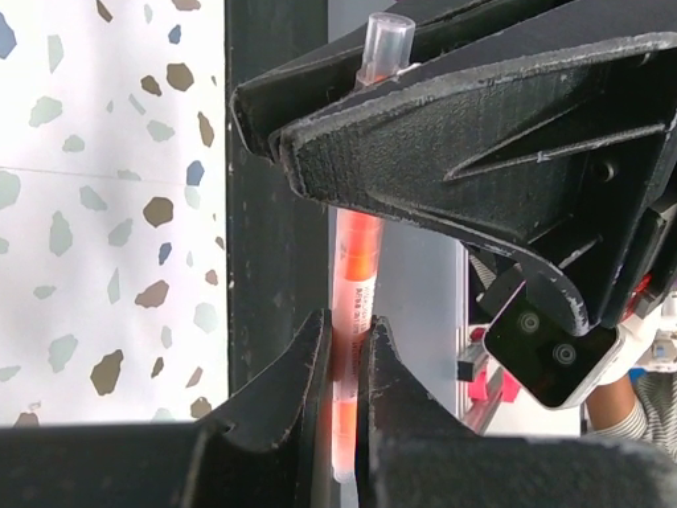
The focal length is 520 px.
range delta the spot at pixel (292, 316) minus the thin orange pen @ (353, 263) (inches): 9.7
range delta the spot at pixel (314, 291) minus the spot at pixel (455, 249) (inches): -14.5
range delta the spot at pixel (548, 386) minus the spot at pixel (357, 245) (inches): 3.3
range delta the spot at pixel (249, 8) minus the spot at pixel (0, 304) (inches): 4.6
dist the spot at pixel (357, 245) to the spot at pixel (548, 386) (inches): 4.9
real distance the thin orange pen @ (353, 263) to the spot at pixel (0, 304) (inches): 5.9
